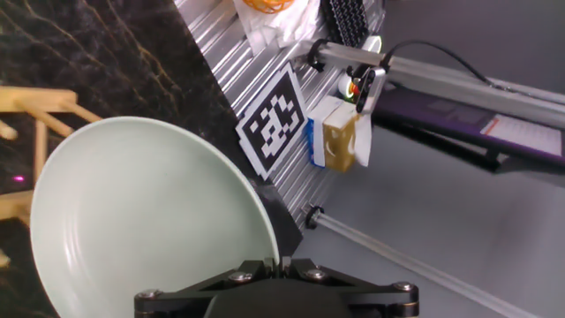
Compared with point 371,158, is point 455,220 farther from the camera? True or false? false
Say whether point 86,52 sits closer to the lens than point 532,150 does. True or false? true
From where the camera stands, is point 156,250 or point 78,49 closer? point 156,250
